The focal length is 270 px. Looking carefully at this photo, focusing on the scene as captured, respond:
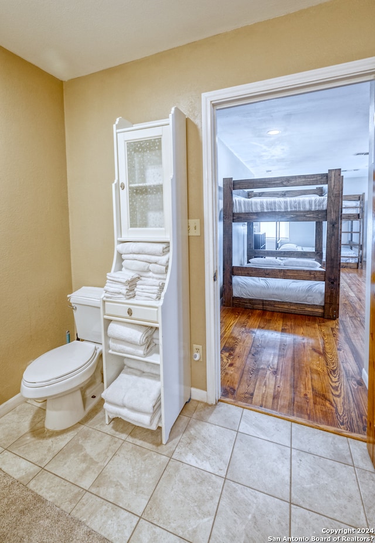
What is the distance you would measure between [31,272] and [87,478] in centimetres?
135

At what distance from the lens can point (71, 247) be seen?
7.42 feet

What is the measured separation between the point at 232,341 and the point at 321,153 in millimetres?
3794

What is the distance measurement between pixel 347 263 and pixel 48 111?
25.5 ft

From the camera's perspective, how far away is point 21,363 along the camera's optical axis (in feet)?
6.39

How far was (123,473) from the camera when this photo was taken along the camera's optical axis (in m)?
1.41

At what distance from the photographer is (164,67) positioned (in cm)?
176

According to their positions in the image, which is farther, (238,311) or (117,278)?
(238,311)

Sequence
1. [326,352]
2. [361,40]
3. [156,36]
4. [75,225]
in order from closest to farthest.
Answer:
[361,40] < [156,36] < [75,225] < [326,352]

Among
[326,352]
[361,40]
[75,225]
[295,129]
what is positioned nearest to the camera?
[361,40]

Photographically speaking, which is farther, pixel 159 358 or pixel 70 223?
pixel 70 223

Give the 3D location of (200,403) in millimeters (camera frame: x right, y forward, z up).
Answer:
(94, 1939, -938)

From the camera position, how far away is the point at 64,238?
87.1 inches

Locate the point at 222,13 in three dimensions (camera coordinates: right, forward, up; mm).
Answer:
(190, 1457, 1382)

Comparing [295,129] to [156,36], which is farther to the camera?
[295,129]

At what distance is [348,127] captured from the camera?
11.6 ft

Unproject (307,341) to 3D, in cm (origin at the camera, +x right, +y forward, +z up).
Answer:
(131, 297, -77)

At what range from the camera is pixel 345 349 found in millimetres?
2746

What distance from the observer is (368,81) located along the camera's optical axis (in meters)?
1.42

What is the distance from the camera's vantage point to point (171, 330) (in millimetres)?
1613

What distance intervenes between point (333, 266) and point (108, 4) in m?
3.40

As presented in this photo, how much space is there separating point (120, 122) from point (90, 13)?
1.71 ft

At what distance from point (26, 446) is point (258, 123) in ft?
12.0
